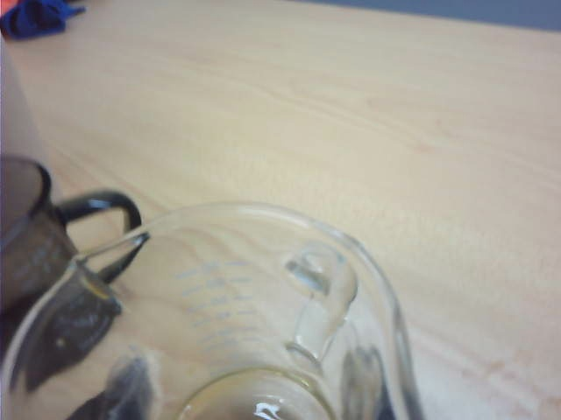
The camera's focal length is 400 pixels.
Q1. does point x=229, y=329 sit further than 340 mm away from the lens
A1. no

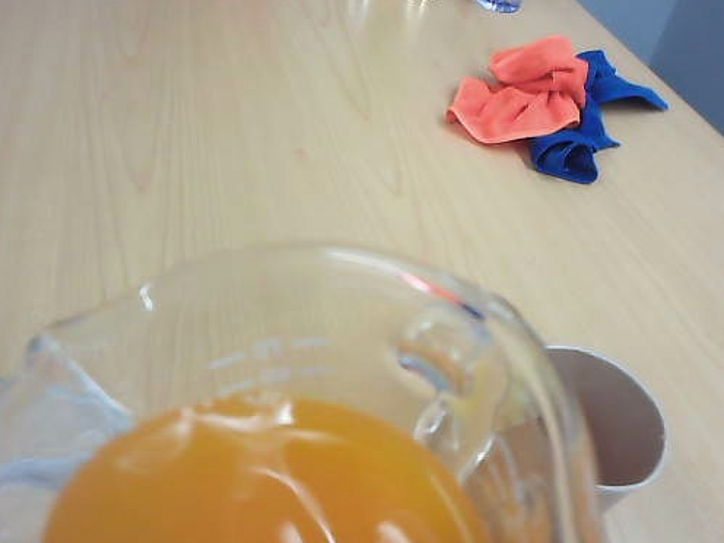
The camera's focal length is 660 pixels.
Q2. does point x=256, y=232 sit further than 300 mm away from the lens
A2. yes

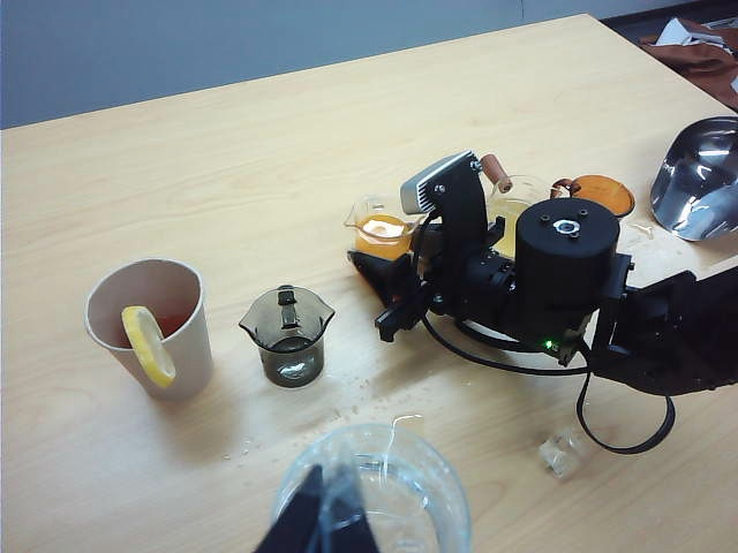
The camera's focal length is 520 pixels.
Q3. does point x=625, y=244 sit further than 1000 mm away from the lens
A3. no

